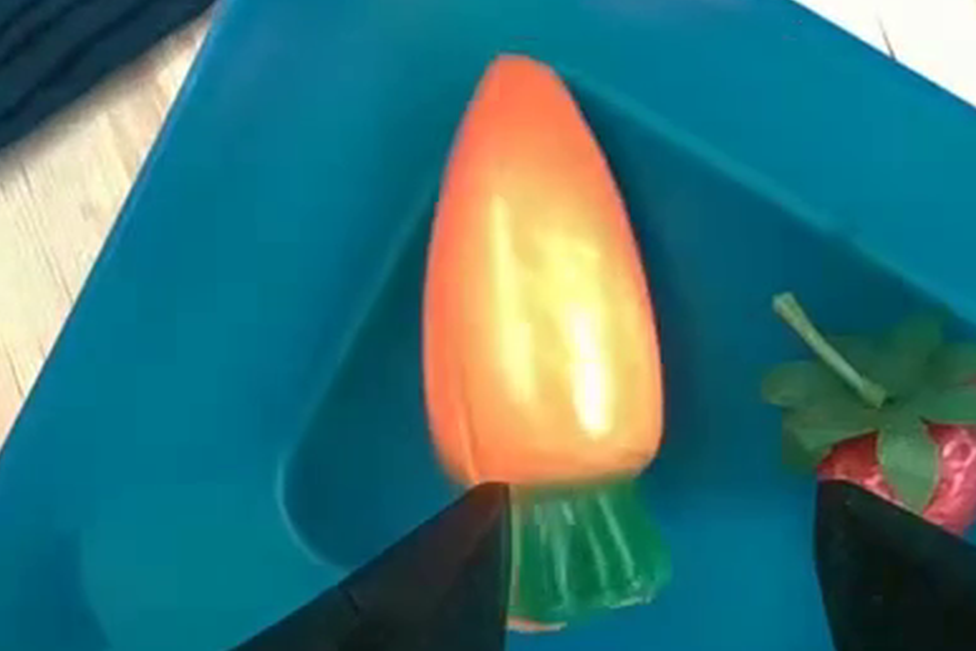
The carrot @ (543, 382) is approximately 3.7 centimetres in width.
The length of the carrot @ (543, 382) is about 9.2 centimetres.
The distance from the camera to the green stem @ (785, 301) comes out to 14.2 centimetres.
